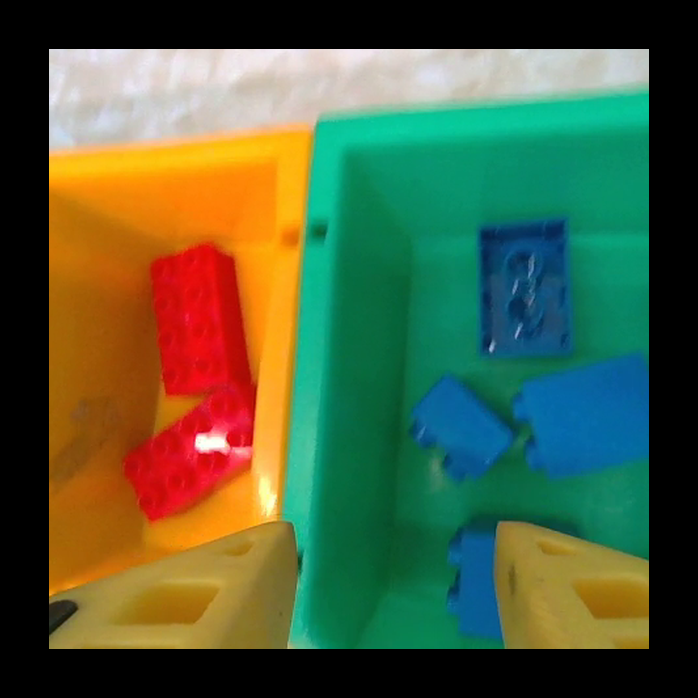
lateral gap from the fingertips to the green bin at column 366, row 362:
Left by 0.3 inches
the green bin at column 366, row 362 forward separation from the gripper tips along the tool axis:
3.1 inches
